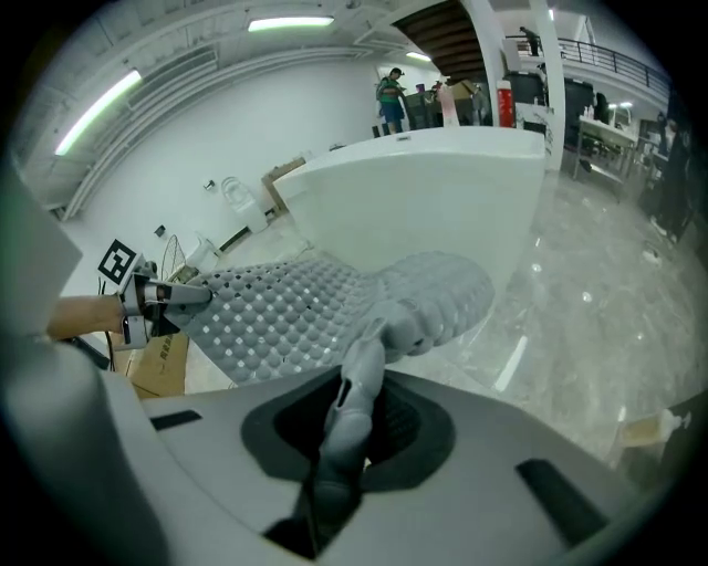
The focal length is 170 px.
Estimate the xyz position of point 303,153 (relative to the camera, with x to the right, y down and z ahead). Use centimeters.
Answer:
(-99.2, -240.1, 249.2)

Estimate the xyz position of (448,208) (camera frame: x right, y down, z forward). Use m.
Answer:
(0.177, -0.149, 0.286)

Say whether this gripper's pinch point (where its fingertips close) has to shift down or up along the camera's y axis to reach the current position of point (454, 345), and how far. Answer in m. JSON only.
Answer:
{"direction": "down", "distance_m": 0.168}

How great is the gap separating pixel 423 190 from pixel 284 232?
1.860 metres

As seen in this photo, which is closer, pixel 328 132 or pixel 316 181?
pixel 316 181

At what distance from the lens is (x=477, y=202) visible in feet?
0.762

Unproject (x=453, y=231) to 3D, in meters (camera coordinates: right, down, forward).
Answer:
(0.199, -0.112, 0.314)

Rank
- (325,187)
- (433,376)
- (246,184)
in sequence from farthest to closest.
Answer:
(246,184) → (325,187) → (433,376)

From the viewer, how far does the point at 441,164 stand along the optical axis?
232 millimetres

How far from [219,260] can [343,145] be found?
3316mm

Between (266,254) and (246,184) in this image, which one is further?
(246,184)

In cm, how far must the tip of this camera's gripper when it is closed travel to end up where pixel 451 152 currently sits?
32.6

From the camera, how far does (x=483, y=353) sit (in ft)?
1.572

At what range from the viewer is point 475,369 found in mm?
459

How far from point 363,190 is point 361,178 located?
0.123 ft

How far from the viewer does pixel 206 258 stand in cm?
202.2

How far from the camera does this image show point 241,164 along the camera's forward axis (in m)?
2.077

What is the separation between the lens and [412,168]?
0.282 meters

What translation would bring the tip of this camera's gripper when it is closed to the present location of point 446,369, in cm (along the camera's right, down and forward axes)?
(30.7, 23.7, 38.5)

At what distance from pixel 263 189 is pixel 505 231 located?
133.88 inches

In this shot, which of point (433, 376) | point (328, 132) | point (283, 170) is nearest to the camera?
point (433, 376)

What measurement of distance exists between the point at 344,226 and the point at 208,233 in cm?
301.7

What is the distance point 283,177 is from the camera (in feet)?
3.028

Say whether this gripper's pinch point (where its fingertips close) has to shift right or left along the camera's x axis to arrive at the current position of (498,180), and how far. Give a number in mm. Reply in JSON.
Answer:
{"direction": "right", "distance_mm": 217}

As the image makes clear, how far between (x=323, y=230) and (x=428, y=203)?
0.729 meters

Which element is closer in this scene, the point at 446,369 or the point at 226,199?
the point at 446,369

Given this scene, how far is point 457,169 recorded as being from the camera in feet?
0.717
